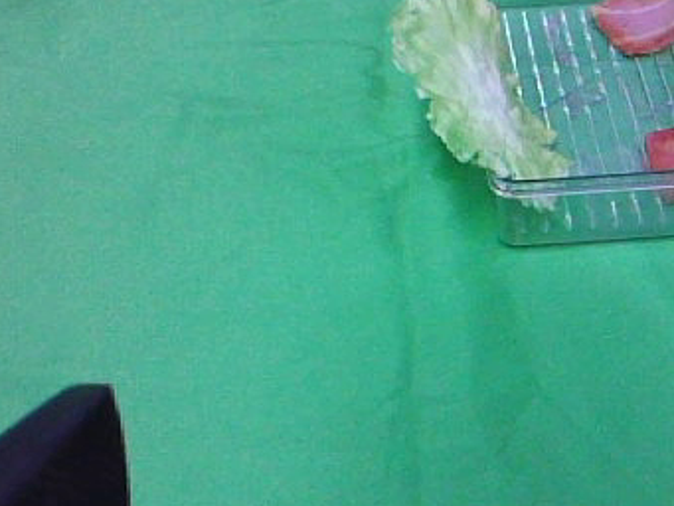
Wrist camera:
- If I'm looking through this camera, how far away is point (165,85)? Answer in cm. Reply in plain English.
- The z-distance from the camera to point (165,85) is 53.2 centimeters.
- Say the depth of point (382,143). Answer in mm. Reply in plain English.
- Seen from the camera, point (382,143) lies at a depth of 491 millimeters.
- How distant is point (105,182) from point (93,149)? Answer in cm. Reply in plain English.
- The straight-line distance between point (93,149) and point (105,182) is 2.5 centimeters.
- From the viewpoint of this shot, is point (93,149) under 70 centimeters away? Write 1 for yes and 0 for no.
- 1
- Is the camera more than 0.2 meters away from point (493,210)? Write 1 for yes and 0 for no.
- 1
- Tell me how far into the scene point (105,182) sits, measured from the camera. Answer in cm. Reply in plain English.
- From the viewpoint of this photo, point (105,182) is 49.3 centimeters away.
